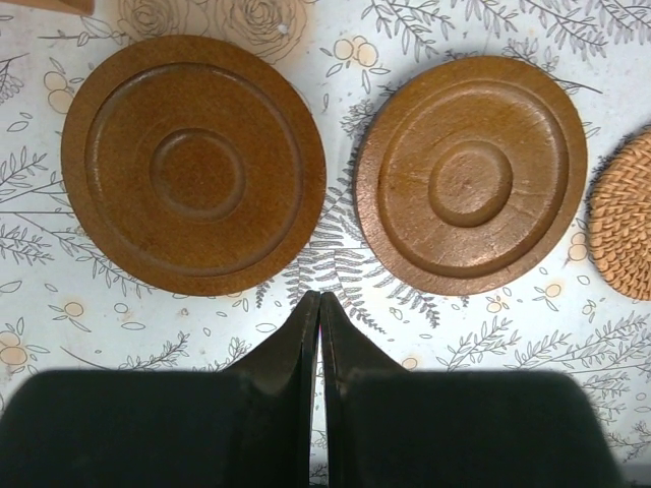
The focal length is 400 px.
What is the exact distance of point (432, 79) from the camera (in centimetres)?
16.2

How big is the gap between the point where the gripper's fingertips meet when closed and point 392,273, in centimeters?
5.5

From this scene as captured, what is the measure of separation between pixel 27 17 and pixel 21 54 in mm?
14

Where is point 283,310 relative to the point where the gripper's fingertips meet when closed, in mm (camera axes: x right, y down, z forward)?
(-19, 13, 54)

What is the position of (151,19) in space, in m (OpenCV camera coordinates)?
(-0.070, -0.091, 0.155)

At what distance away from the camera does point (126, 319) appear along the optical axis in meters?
0.197

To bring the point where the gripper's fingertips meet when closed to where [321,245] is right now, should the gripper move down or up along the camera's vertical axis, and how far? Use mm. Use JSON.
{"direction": "up", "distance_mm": 20}

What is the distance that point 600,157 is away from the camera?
0.192m

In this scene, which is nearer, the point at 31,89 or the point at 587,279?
the point at 31,89

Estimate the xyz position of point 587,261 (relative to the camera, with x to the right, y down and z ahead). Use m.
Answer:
(0.140, 0.007, 0.211)

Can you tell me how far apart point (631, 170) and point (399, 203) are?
11.5 cm

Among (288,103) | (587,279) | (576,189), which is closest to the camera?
(288,103)

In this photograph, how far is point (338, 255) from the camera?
196mm

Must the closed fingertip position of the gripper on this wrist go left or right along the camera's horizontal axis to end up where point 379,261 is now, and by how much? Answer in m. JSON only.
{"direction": "right", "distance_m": 0.029}

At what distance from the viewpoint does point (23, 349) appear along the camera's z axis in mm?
197

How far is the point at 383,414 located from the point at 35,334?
0.735ft

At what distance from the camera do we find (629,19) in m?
0.172

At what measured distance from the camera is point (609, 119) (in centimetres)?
18.6

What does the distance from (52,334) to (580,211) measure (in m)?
0.274

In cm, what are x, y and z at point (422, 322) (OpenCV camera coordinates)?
(5.1, 4.0, 21.3)

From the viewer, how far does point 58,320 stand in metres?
0.194

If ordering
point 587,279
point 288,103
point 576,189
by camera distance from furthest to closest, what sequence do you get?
point 587,279, point 576,189, point 288,103

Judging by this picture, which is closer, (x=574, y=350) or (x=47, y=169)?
(x=47, y=169)

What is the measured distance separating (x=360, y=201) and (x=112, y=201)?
0.107 metres

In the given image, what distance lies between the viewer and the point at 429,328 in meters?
0.215

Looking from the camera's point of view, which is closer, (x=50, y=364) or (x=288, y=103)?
(x=288, y=103)

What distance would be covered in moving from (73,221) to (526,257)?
215 millimetres
